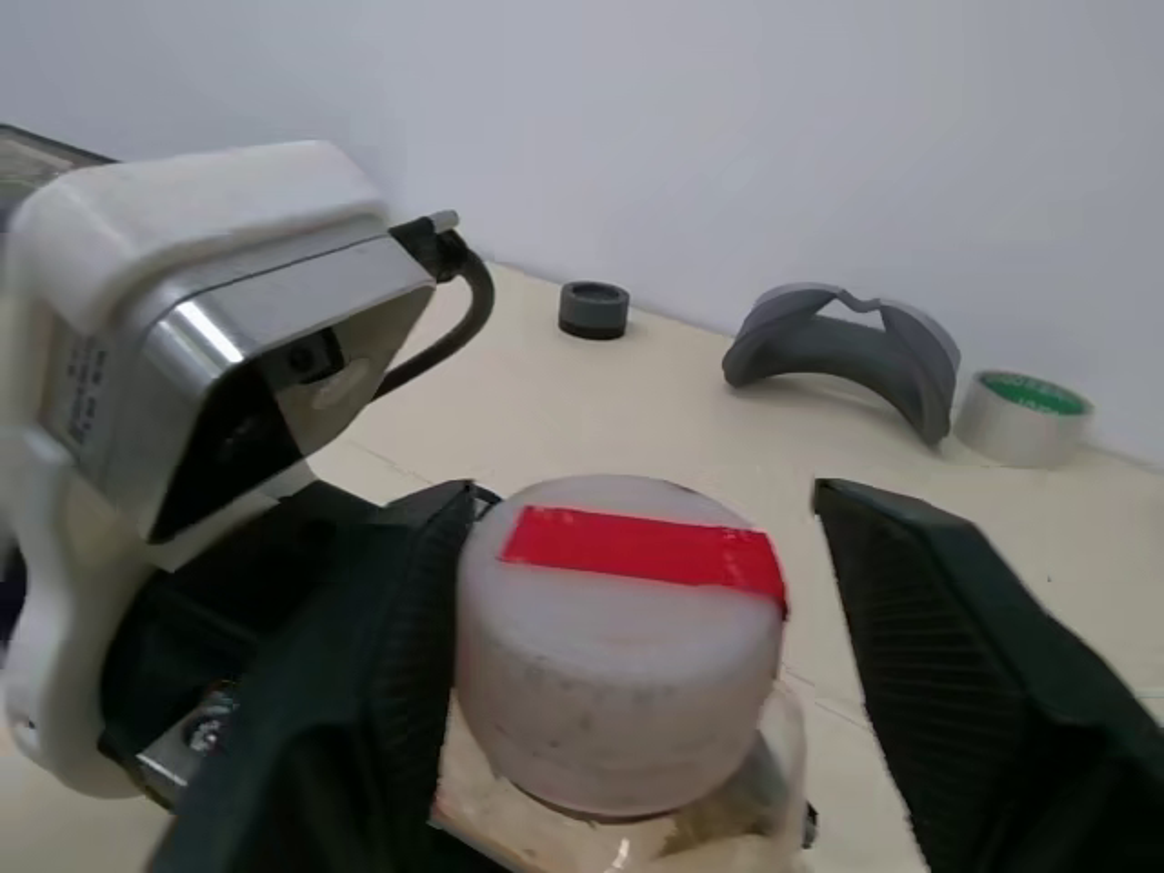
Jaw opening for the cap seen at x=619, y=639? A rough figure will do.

36 millimeters

